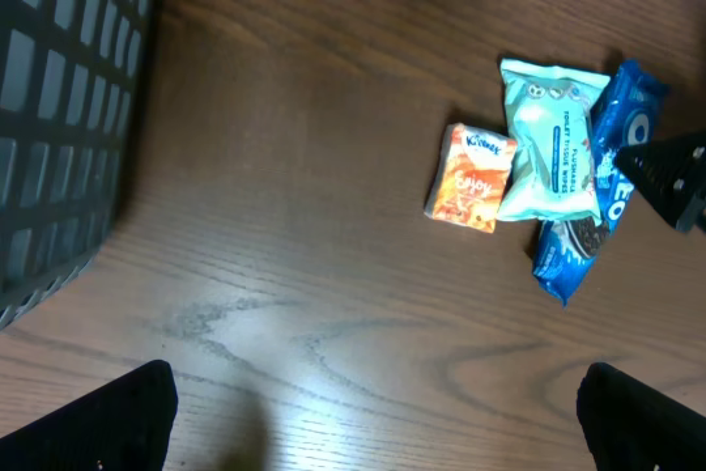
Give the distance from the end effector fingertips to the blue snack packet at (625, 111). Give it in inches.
It measures 13 in.
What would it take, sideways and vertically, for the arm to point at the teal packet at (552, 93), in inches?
About 5 in right and 1 in up.
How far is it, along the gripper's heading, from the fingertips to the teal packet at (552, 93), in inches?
Estimated 10 in.
